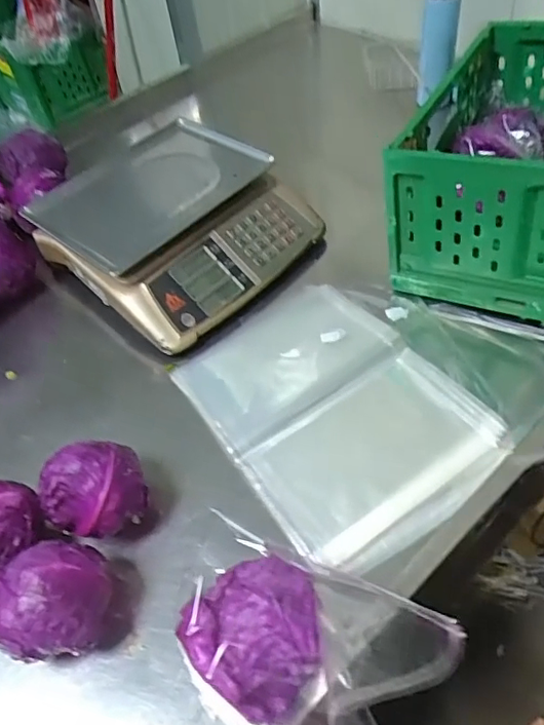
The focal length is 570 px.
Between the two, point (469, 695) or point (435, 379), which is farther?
point (469, 695)

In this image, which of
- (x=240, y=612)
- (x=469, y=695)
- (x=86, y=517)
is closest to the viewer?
(x=240, y=612)

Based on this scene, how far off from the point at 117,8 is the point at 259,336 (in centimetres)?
131.5

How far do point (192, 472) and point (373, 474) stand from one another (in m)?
0.210

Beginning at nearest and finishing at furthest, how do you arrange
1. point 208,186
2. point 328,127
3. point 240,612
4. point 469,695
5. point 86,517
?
point 240,612 < point 86,517 < point 208,186 < point 469,695 < point 328,127

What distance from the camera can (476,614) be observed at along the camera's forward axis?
1284mm

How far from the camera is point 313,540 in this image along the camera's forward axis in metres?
0.604

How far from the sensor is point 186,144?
966mm

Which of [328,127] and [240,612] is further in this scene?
[328,127]

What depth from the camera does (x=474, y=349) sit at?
0.813 metres

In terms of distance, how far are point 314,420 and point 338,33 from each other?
103.3 centimetres

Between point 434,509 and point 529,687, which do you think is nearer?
point 434,509

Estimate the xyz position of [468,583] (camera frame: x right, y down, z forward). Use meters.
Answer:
(0.439, 0.494, 1.282)

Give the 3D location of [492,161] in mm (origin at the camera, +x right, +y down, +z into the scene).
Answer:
(236, -215, 616)

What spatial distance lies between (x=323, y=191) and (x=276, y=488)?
116.0 centimetres

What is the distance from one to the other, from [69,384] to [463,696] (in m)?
1.046

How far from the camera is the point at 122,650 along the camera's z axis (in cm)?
56.6

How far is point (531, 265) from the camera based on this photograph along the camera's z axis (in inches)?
27.40

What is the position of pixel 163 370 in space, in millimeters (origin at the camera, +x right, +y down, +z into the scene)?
(-150, 11, 796)

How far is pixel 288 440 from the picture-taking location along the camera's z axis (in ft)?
2.265

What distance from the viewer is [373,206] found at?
1645 millimetres

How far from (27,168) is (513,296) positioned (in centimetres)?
80.6

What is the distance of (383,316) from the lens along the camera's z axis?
78.9cm
